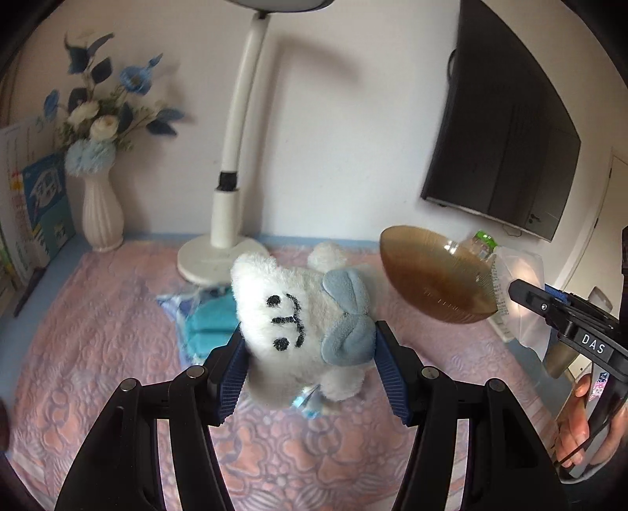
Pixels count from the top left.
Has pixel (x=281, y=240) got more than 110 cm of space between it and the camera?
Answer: Nope.
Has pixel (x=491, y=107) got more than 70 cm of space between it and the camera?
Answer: Nope.
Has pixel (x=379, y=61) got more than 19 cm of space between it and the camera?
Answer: Yep.
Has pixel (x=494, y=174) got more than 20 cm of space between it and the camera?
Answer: Yep.
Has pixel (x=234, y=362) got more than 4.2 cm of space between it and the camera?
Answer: Yep.
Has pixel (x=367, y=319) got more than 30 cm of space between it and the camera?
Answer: Nope.
